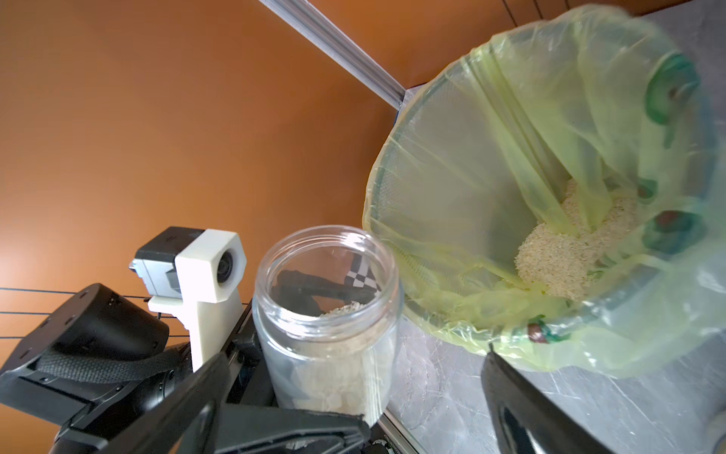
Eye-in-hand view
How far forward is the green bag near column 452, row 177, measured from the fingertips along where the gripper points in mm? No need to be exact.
~247 mm.
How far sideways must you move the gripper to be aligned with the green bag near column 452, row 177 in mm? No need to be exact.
Right by 118 mm.
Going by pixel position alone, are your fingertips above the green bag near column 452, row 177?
No.
